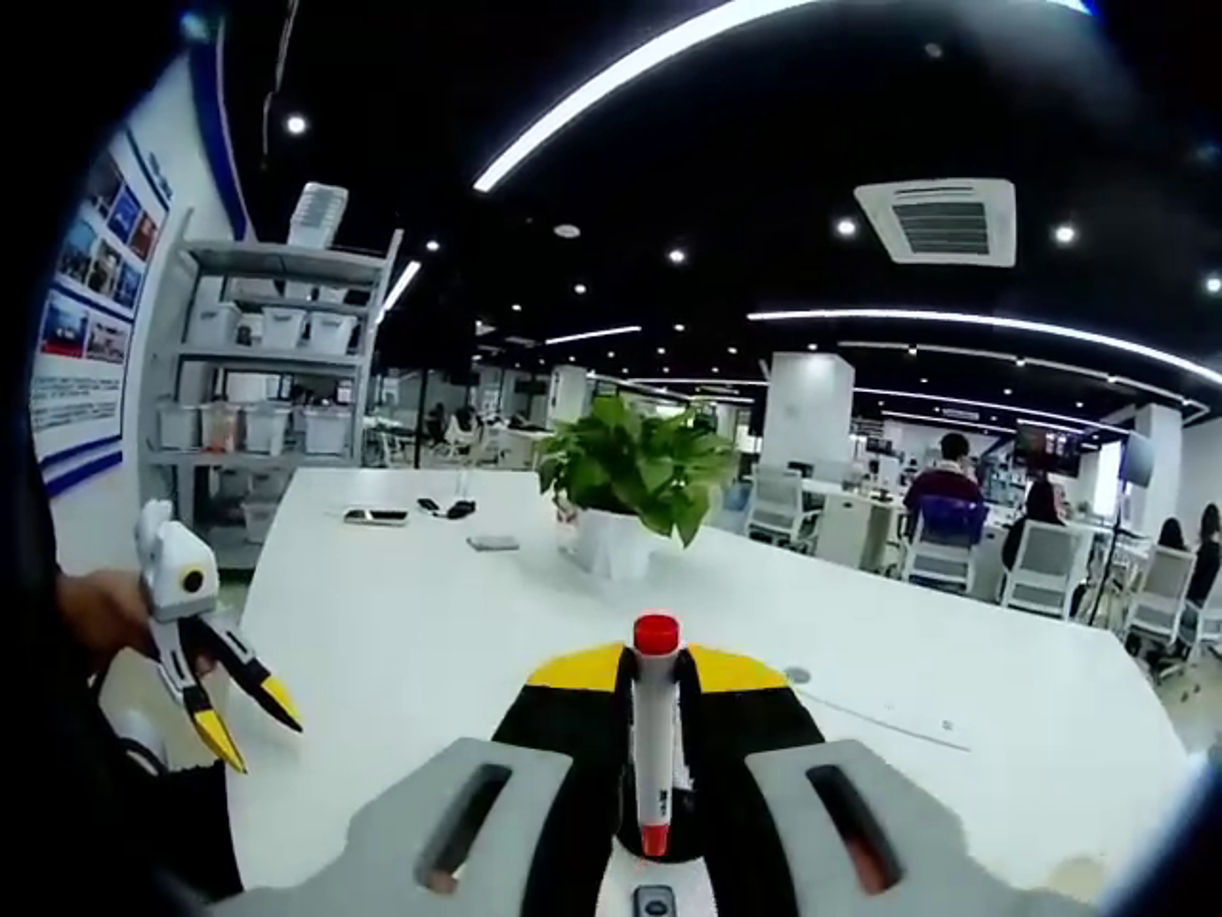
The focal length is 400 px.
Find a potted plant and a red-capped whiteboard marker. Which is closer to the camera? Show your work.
Potted plant: at (596, 469), depth ≈ 64.6 cm
Red-capped whiteboard marker: at (655, 635), depth ≈ 11.0 cm
Compare the depths: 11.0 < 64.6
Answer: red-capped whiteboard marker
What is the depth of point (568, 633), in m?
0.499
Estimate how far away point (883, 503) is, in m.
2.705
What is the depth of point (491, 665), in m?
0.390
